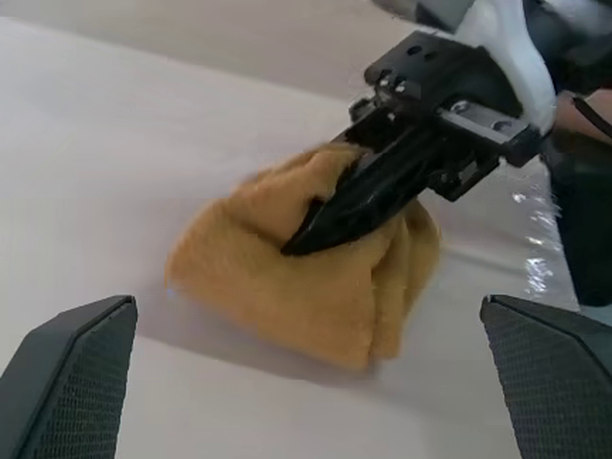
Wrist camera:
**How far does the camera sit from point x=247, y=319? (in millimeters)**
Approx. 193mm

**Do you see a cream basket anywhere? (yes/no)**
No

